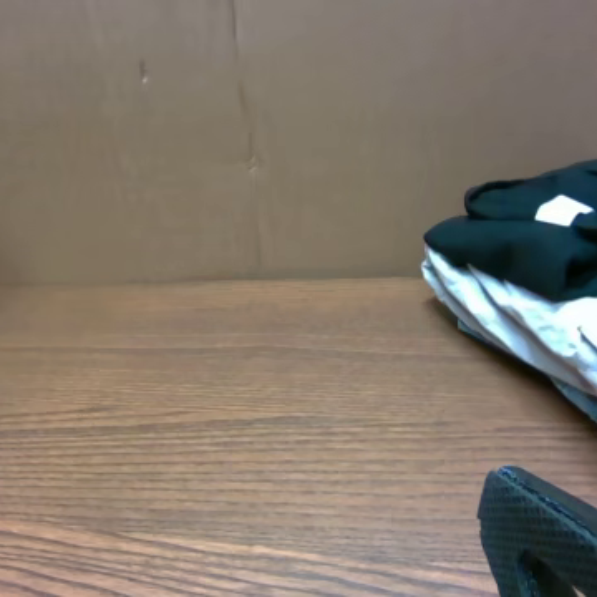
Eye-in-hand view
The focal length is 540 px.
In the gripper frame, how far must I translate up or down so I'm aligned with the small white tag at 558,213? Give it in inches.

down 1.3

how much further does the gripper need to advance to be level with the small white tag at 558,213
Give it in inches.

12.0

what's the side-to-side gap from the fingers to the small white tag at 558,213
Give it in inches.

right 9.3

